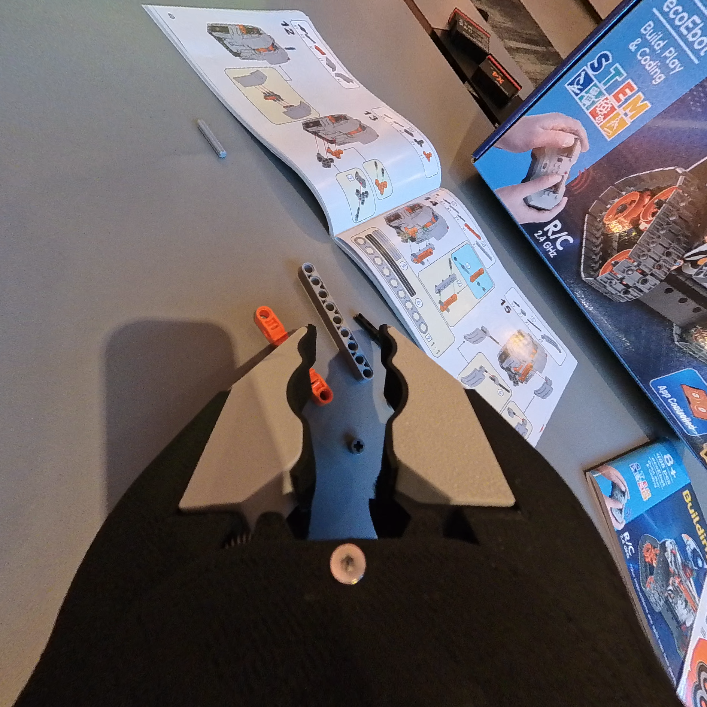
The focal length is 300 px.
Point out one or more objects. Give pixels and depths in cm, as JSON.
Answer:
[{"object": "small blue booklet", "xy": [654, 539], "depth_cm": 21.2}, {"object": "grey axle", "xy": [211, 137], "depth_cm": 16.8}, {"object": "open instruction booklet", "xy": [343, 150], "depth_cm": 19.4}, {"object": "black pin", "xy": [364, 323], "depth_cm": 17.1}, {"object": "blue kit box", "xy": [635, 189], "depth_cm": 20.2}, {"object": "orange connector", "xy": [269, 323], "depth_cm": 14.5}]

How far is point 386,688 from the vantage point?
0.04 m

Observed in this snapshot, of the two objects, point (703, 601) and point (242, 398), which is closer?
point (242, 398)

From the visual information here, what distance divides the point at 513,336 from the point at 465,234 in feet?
0.28

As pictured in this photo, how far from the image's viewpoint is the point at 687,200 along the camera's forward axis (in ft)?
0.63

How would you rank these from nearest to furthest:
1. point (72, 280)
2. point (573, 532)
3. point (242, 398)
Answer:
point (573, 532) < point (242, 398) < point (72, 280)

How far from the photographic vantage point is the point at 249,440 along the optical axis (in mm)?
77

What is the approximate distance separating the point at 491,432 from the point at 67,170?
20.1cm

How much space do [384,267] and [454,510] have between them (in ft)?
0.48

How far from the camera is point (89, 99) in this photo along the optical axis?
0.15 meters

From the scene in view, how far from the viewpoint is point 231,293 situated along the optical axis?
14.8 cm

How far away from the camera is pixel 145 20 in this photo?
18.1cm

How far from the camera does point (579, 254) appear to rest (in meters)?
0.23

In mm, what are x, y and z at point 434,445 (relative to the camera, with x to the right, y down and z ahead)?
(20, 23, 76)

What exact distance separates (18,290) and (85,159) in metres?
0.07

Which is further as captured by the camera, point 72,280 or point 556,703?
point 72,280

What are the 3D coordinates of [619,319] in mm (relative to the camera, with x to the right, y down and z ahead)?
(202, -25, 230)

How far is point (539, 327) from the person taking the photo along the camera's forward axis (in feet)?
0.80
